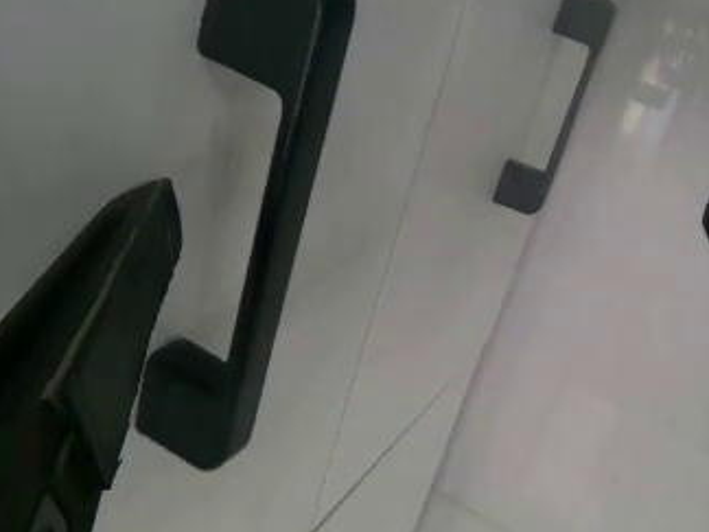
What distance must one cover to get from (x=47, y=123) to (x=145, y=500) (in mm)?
111

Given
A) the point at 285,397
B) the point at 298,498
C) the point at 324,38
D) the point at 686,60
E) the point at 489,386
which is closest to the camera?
the point at 324,38

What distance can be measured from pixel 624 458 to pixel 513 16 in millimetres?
409

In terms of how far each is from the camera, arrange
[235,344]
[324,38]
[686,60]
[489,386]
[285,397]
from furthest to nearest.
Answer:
[489,386], [686,60], [285,397], [235,344], [324,38]

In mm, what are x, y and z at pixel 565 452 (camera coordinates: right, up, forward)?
(172, -152, 583)

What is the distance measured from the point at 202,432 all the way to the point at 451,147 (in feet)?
0.518

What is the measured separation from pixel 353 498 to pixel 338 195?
0.671ft

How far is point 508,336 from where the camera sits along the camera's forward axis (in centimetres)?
58.5

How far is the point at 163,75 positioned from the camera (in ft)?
0.381

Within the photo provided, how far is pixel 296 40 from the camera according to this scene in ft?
0.378

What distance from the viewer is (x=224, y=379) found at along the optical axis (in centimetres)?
14.9

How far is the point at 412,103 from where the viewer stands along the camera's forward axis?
0.223 meters

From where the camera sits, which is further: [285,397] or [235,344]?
[285,397]

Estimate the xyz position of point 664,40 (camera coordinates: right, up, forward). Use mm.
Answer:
(209, 152, 469)

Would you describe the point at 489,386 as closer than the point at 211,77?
No

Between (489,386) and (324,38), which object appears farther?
(489,386)

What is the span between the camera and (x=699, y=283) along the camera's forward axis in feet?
1.634

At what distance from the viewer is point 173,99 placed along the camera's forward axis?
0.121 metres

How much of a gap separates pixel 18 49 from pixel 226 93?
0.046 m

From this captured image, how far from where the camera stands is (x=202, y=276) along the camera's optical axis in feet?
0.497

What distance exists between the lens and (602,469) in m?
0.571

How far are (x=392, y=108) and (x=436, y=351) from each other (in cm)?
20.0

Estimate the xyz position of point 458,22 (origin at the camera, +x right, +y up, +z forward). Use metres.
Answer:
(0.034, 0.078, 0.228)
